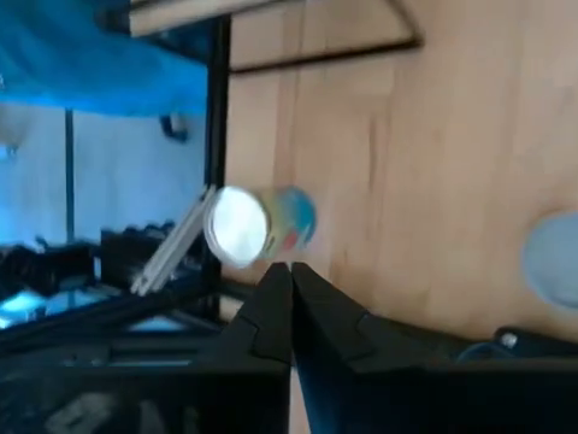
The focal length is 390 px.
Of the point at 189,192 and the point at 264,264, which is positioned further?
the point at 189,192

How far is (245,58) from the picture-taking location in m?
0.43

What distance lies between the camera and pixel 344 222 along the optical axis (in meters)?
0.39

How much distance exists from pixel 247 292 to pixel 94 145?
68.31 inches

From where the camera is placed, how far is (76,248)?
0.55 metres

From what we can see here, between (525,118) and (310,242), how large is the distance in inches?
8.51

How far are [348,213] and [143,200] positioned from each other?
4.961 feet

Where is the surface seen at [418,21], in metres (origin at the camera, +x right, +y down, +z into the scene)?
(0.111, -0.169, 0.341)

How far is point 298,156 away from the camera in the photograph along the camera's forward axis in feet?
1.35

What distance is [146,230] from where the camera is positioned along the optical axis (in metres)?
0.59

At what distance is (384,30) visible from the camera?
35.6cm

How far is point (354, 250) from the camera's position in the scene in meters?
0.39

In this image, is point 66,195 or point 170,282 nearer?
point 170,282

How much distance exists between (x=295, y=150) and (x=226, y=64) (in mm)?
135

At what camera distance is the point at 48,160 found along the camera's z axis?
200.5 cm

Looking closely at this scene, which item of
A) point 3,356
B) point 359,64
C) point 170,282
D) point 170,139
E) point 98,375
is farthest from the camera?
point 170,139

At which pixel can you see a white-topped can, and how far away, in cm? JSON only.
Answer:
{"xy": [254, 226], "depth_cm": 33.0}

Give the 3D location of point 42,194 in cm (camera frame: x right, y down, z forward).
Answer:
(-140.0, -12.7, 206.7)
